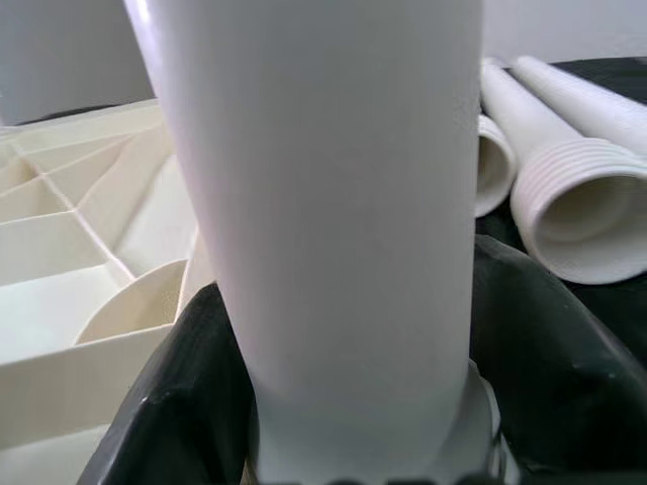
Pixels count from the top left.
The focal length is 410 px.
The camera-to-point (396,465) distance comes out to 63 mm.
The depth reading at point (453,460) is 63 mm.
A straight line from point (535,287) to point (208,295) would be 54 mm long.
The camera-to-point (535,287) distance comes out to 64 mm.
